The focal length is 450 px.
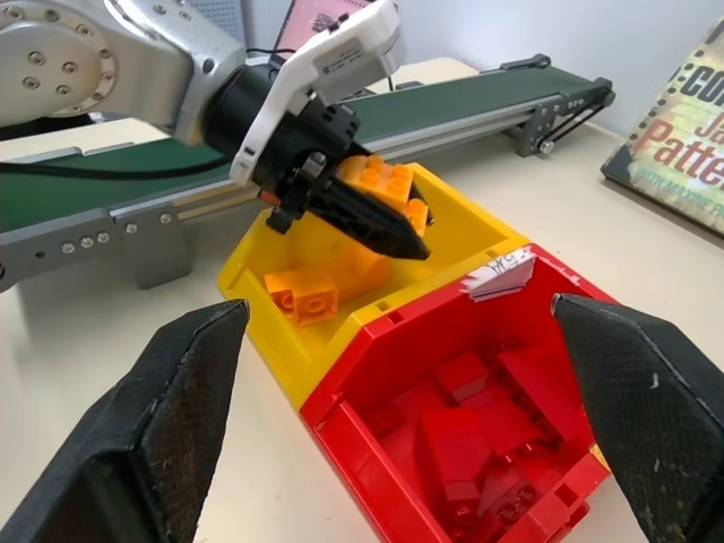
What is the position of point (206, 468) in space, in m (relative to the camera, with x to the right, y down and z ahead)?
(-0.026, 0.033, 0.074)

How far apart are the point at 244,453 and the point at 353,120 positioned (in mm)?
208

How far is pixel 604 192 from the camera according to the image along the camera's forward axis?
20.08 inches

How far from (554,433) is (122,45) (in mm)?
308

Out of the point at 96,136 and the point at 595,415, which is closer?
the point at 595,415

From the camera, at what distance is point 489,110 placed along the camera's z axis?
483 millimetres

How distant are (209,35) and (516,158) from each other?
0.41 metres

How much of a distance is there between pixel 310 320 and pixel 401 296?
3.65 inches

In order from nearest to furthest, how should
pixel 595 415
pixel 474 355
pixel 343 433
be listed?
pixel 595 415 → pixel 343 433 → pixel 474 355

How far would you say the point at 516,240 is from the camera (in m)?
0.29

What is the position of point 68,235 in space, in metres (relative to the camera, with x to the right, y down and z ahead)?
(-0.191, -0.023, 0.288)

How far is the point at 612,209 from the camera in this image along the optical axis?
0.48 meters

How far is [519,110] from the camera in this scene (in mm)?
501

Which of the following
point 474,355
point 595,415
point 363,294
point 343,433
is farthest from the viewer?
point 363,294

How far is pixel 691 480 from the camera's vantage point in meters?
0.06

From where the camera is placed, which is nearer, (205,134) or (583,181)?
(205,134)

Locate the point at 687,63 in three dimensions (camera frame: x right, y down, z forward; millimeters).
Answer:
(358, -226, 480)

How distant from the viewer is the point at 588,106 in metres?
0.56

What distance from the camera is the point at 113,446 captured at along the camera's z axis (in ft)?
0.18

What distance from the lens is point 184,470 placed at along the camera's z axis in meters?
0.07

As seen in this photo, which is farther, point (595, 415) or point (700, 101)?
point (700, 101)

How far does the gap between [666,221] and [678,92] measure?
14.2cm

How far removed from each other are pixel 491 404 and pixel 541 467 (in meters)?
0.04
